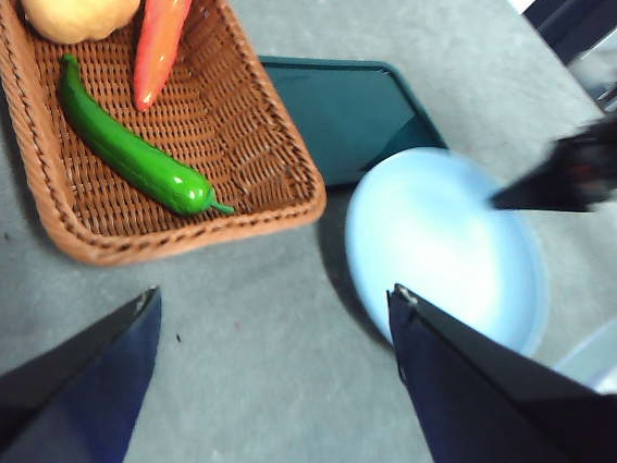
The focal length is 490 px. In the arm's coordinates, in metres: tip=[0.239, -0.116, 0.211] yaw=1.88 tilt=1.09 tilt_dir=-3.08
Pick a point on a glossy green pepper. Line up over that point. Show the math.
Glossy green pepper: pixel (133, 153)
Going straight down, the gripper lands at: (124, 455)
Offset right in the image: about -0.036 m
Offset up in the image: about 0.175 m
Image right, in the arm's axes = (cos(yaw), sin(yaw)) = (cos(1.88), sin(1.88)) = (-0.304, 0.953)
Image up, in the arm's axes = (-sin(yaw), cos(yaw)) = (-0.953, -0.304)
Move = offset right * image right + offset up * image up = -0.036 * (-0.304, 0.953) + 0.175 * (-0.953, -0.304) = (-0.156, -0.088) m
New position = tip + move = (0.239, -0.116) + (-0.156, -0.088) = (0.083, -0.204) m
Distance to move = sqrt((-0.156)^2 + (-0.088)^2) = 0.179 m
Lined up to begin with (within 0.02 m)? 0.179 >= 0.02, so no
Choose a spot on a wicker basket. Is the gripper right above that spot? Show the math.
Wicker basket: pixel (183, 232)
Going straight down, the gripper lands at: (124, 455)
Offset right in the image: about 0.000 m
Offset up in the image: about 0.105 m
Image right, in the arm's axes = (cos(yaw), sin(yaw)) = (cos(1.88), sin(1.88)) = (-0.304, 0.953)
Image up, in the arm's axes = (-sin(yaw), cos(yaw)) = (-0.953, -0.304)
Move = offset right * image right + offset up * image up = 0.000 * (-0.304, 0.953) + 0.105 * (-0.953, -0.304) = (-0.100, -0.032) m
New position = tip + move = (0.239, -0.116) + (-0.100, -0.032) = (0.139, -0.148) m
Distance to move = sqrt((-0.100)^2 + (-0.032)^2) = 0.105 m
Lined up (within 0.02 m)? 0.105 >= 0.02, so no
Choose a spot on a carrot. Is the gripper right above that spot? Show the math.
Carrot: pixel (162, 22)
Going straight down, the gripper lands at: (124, 455)
Offset right in the image: about -0.039 m, after correcting for the viewing angle (in raw pixels, the point is right of the landing spot)
Offset up in the image: about 0.297 m
Image right, in the arm's axes = (cos(yaw), sin(yaw)) = (cos(1.88), sin(1.88)) = (-0.304, 0.953)
Image up, in the arm's axes = (-sin(yaw), cos(yaw)) = (-0.953, -0.304)
Move = offset right * image right + offset up * image up = -0.039 * (-0.304, 0.953) + 0.297 * (-0.953, -0.304) = (-0.271, -0.127) m
New position = tip + move = (0.239, -0.116) + (-0.271, -0.127) = (-0.032, -0.243) m
Distance to move = sqrt((-0.271)^2 + (-0.127)^2) = 0.299 m
Lined up (within 0.02 m)? 0.299 >= 0.02, so no
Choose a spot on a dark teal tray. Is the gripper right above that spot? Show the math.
Dark teal tray: pixel (345, 116)
Going straight down, the gripper lands at: (124, 455)
Offset right in the image: about 0.170 m
Offset up in the image: about 0.346 m
Image right, in the arm's axes = (cos(yaw), sin(yaw)) = (cos(1.88), sin(1.88)) = (-0.304, 0.953)
Image up, in the arm's axes = (-sin(yaw), cos(yaw)) = (-0.953, -0.304)
Move = offset right * image right + offset up * image up = 0.170 * (-0.304, 0.953) + 0.346 * (-0.953, -0.304) = (-0.381, 0.057) m
New position = tip + move = (0.239, -0.116) + (-0.381, 0.057) = (-0.142, -0.059) m
Distance to move = sqrt((-0.381)^2 + 0.057^2) = 0.385 m
Lined up (within 0.02 m)? 0.385 >= 0.02, so no
